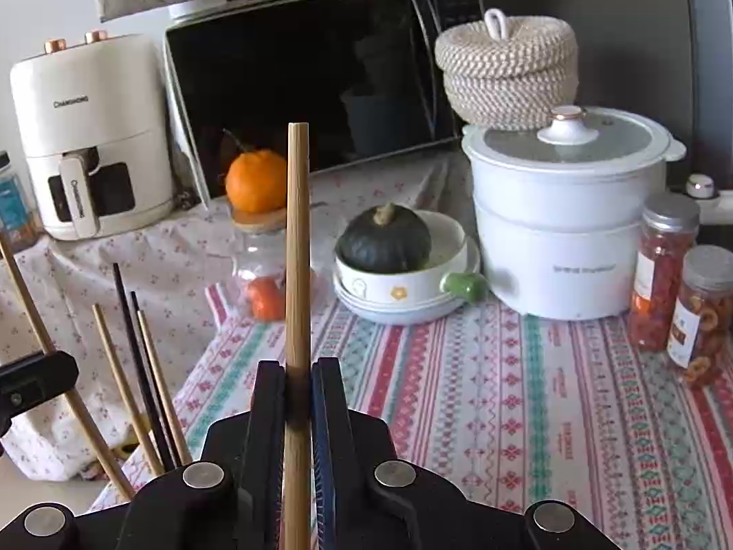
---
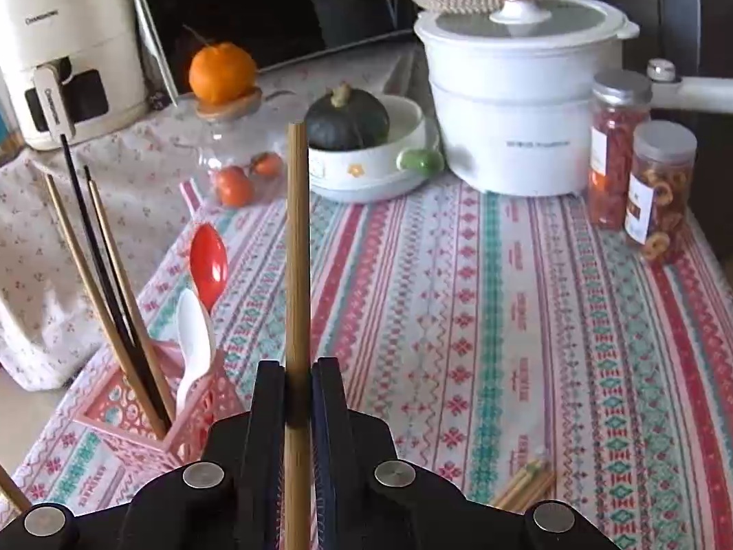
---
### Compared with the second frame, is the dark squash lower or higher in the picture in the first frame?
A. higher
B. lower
B

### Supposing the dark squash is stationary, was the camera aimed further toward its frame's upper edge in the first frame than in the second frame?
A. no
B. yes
B

